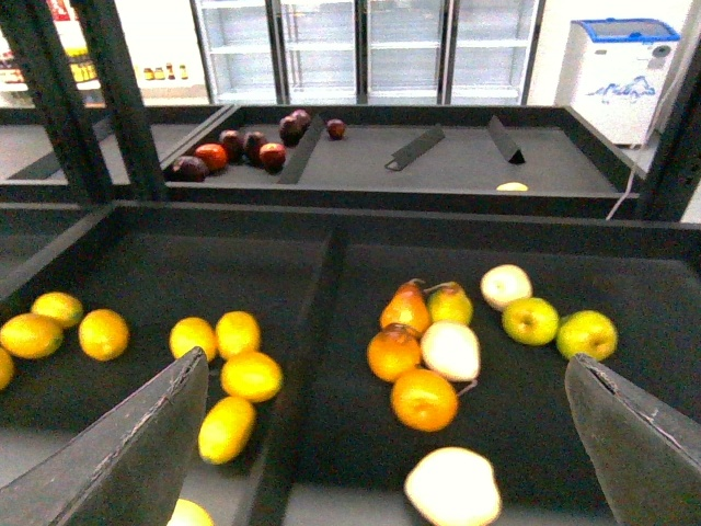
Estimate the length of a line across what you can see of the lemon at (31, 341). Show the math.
Actual size ≈ 7.1 cm
Edge pixels: (31, 313), (31, 358)
Size in pixels = 358 − 313 = 45 px
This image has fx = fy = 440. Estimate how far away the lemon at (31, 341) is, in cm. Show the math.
Distance = focal length × actual size ÷ size in pixels = 440 × 7.1 ÷ 45 = 69.4 cm
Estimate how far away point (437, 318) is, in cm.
68.3
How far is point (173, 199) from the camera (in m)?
1.075
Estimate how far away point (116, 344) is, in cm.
67.4
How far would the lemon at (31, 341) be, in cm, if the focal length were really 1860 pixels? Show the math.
Distance = focal length × actual size ÷ size in pixels = 1860 × 7.1 ÷ 45 = 293.5 cm
